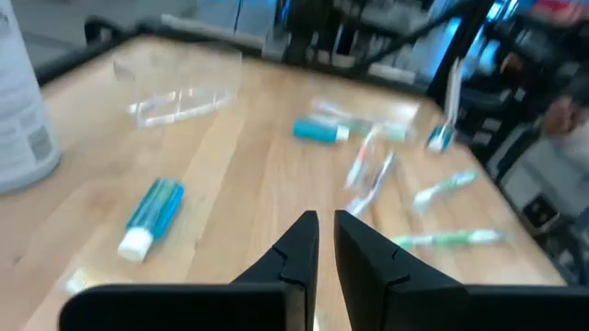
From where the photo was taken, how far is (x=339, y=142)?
0.487 m

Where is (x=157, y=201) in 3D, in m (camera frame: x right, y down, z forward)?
(-0.135, 0.033, 0.289)

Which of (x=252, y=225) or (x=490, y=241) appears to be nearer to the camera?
(x=252, y=225)

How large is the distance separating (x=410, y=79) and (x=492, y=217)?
0.464m

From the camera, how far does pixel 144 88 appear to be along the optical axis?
490 mm

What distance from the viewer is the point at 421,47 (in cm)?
73.7

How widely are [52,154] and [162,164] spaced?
0.107 meters

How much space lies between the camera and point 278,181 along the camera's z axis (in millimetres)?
379

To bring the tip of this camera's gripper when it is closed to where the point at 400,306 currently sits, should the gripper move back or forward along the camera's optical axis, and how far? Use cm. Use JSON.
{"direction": "back", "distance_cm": 5.6}

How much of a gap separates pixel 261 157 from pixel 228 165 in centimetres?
4.9

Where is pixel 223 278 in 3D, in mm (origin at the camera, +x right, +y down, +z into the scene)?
(-65, 97, 262)

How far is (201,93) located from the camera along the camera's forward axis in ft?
1.705

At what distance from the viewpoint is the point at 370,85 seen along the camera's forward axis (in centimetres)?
72.9

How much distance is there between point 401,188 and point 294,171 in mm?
155

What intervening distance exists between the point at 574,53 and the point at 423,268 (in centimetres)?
85.6

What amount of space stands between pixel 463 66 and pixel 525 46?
177 mm

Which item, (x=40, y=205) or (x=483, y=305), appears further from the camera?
(x=40, y=205)

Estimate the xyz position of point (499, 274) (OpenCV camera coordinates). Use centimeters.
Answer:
(22.8, 12.0, 33.3)

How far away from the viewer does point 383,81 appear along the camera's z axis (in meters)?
0.730

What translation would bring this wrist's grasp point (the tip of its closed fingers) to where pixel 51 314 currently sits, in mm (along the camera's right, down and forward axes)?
(-187, 86, 103)

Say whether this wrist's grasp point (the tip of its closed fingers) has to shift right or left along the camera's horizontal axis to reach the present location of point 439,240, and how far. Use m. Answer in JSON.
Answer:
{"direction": "right", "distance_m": 0.157}

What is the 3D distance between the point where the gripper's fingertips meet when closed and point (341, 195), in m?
0.278

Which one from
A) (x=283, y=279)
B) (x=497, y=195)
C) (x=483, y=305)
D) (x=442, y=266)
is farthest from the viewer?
(x=497, y=195)

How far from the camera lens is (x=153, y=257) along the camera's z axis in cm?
26.3

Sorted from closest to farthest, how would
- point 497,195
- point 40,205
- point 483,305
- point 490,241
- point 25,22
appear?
1. point 483,305
2. point 40,205
3. point 490,241
4. point 497,195
5. point 25,22

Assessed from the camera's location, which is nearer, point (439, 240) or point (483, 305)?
point (483, 305)

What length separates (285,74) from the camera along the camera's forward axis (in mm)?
668
